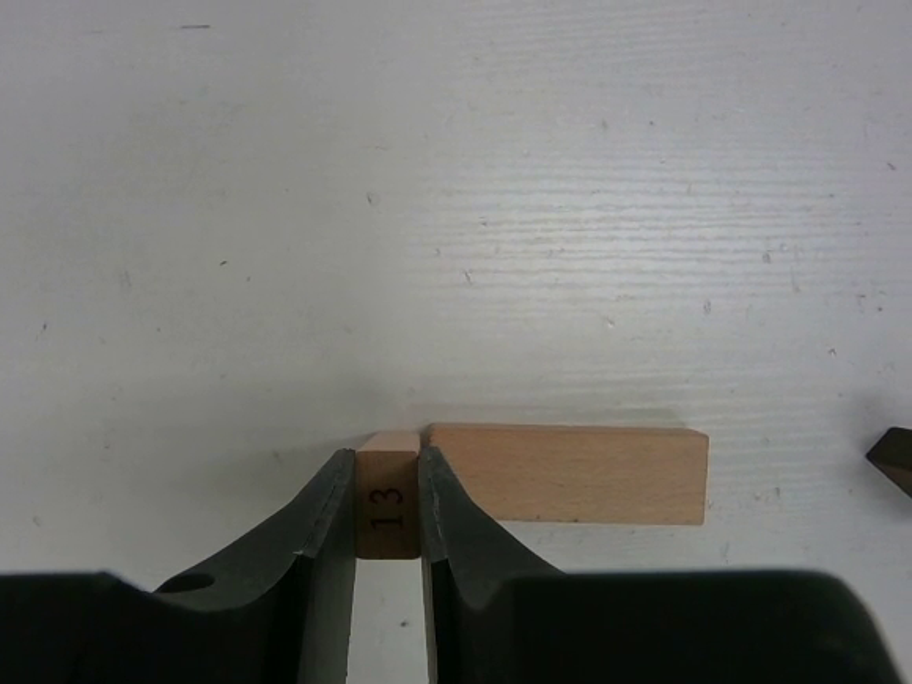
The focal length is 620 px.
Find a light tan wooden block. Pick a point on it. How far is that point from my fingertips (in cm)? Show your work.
Where the fingertips would meet: pixel (390, 462), depth ≈ 14.9 cm
Light tan wooden block: pixel (603, 475), depth ≈ 20.0 cm
Ahead = object depth − fingertip depth = 20.0 − 14.9 = 5.1 cm
Right of the fingertips ≈ 6.7 cm
Down from the fingertips ≈ 1.1 cm
Straight-line distance = √(ahead² + right² + down²) = √(5.1² + 6.7² + 1.1²) = 8.5 cm
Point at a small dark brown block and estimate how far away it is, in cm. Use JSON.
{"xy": [889, 448], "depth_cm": 20.5}
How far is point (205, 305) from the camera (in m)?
0.213
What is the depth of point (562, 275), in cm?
21.0
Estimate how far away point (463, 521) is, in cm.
9.6
